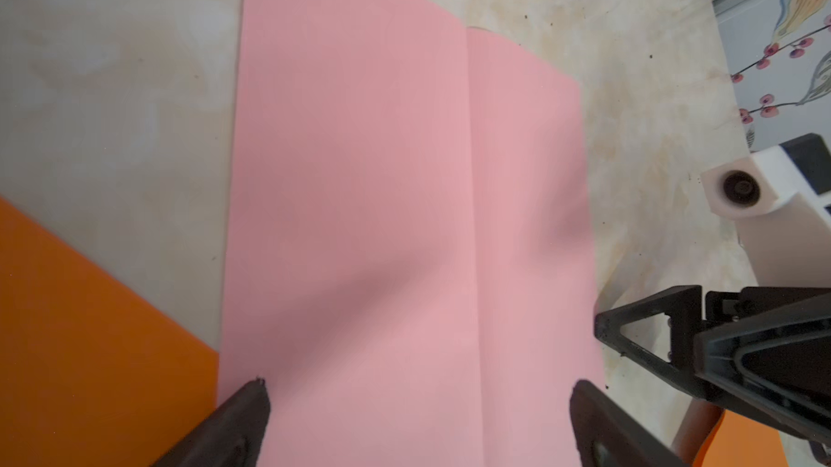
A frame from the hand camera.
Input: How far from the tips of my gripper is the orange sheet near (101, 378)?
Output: Around 8.5 cm to the orange sheet near (101, 378).
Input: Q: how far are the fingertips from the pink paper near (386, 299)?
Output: About 3.8 cm.
